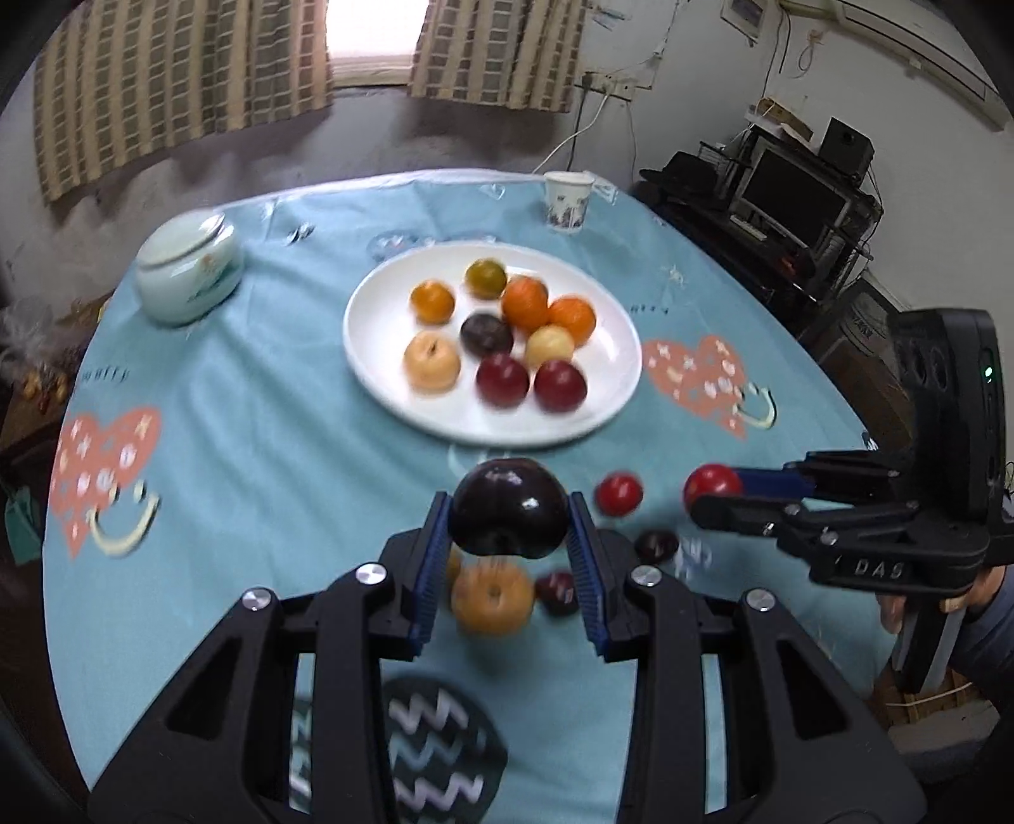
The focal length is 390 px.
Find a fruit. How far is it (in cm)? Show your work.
Position in the image: (508, 508)
Edge pixels: (452, 503), (569, 511)
Apparent span = √((569 − 452)² + (511 − 503)²) = 117 px
Physical span ≈ 3.3 cm
Depth = focal length × physical span ÷ apparent span = 390 × 3.3 ÷ 117 = 11.0 cm
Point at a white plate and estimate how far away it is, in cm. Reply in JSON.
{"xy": [381, 324], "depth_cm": 31.5}
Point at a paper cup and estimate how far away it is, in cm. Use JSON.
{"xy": [568, 190], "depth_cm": 46.3}
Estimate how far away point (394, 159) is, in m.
0.906
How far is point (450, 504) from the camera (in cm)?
11.3
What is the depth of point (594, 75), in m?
0.871
